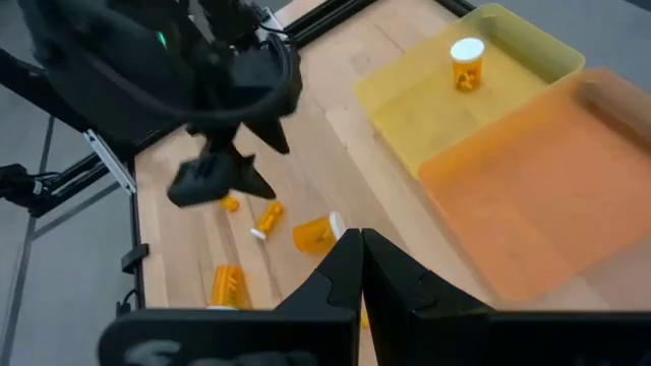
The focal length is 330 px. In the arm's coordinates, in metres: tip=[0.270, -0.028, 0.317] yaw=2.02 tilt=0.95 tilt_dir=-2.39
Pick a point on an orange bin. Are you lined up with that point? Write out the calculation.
Orange bin: pixel (539, 186)
Spot straight below the gripper: (444, 336)
Gap right in the image ~ 0.143 m
Gap up in the image ~ 0.167 m
Image right, in the arm's axes = (cos(yaw), sin(yaw)) = (cos(2.02), sin(2.02)) = (-0.434, 0.901)
Image up, in the arm's axes = (-sin(yaw), cos(yaw)) = (-0.901, -0.434)
Move = gap right * image right + gap up * image up = 0.143 * (-0.434, 0.901) + 0.167 * (-0.901, -0.434) = (-0.213, 0.056) m
Target = tip + move = (0.270, -0.028) + (-0.213, 0.056) = (0.057, 0.028) m
Length of the move = sqrt((-0.213)**2 + 0.056**2) = 0.220 m
Lined up (within 0.02 m)? 0.220 >= 0.02, so no
